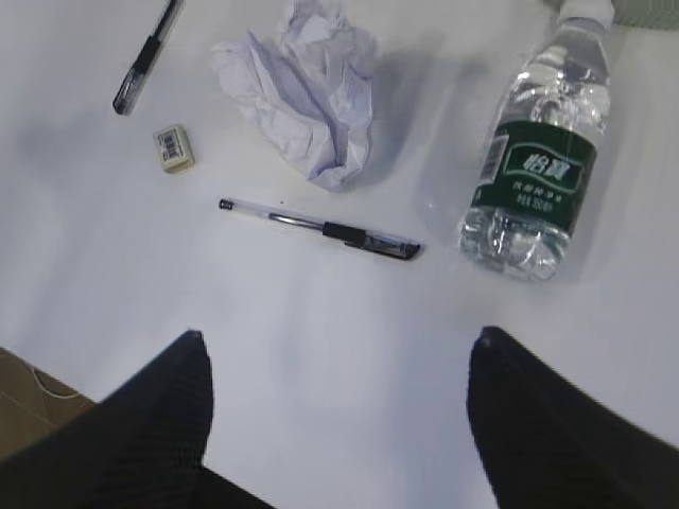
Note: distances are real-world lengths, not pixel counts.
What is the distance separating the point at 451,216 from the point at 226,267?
0.17 meters

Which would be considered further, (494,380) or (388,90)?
(388,90)

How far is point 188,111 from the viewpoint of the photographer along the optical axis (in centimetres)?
41.8

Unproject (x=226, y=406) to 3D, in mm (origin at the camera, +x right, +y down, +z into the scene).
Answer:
(-81, 120, 365)

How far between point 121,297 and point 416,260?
0.23 metres

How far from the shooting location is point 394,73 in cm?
38.6

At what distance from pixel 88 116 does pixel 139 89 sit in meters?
0.05

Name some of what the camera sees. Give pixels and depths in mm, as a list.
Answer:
- bottle (541, 170): 291 mm

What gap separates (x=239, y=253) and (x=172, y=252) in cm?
5.4

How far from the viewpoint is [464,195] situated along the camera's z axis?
0.36 m

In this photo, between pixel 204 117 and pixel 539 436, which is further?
pixel 204 117

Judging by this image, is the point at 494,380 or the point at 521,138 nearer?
the point at 494,380

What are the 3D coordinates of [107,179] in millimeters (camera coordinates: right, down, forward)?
(-189, -44, 423)

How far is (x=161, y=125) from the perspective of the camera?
0.42 metres

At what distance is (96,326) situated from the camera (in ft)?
1.31

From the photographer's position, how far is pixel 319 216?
0.38 meters

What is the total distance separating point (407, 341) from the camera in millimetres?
345

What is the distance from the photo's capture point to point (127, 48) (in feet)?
1.45
